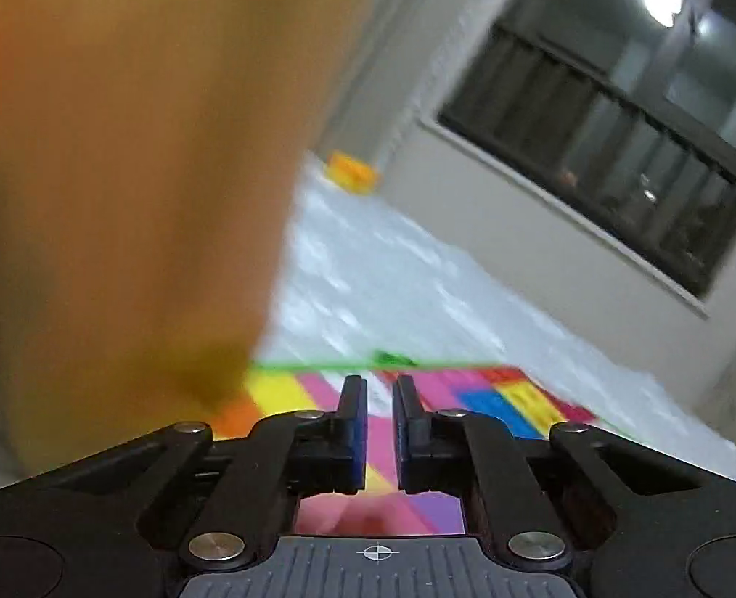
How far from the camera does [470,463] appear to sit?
0.297 ft

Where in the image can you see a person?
(120,105)

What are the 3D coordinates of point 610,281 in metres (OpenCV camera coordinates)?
(0.958, -0.059, 2.012)

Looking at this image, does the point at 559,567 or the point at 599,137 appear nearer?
the point at 559,567

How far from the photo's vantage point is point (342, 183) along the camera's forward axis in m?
1.05

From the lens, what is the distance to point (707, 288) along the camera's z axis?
1887 millimetres

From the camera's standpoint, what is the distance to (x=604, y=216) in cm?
204.6

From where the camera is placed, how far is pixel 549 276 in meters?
2.09

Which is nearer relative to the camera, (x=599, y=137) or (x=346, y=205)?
(x=346, y=205)

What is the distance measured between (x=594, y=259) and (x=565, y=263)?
120 mm

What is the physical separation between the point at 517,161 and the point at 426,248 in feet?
4.30

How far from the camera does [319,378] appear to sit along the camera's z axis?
0.42 metres

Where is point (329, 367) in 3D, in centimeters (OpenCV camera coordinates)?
(-3.2, 5.7, 44.9)

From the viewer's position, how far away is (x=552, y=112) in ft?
6.87

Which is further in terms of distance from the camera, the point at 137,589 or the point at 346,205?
the point at 346,205

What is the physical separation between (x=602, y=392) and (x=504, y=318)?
0.21m

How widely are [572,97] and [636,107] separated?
27.9cm

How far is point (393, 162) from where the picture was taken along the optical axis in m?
2.23
